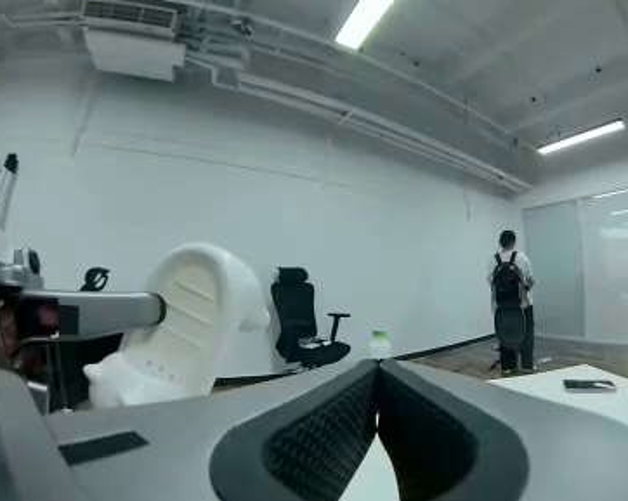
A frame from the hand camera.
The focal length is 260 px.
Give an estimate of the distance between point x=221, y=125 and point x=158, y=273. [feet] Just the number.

9.2

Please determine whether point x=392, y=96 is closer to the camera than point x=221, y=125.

No.

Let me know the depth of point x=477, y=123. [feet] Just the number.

10.3

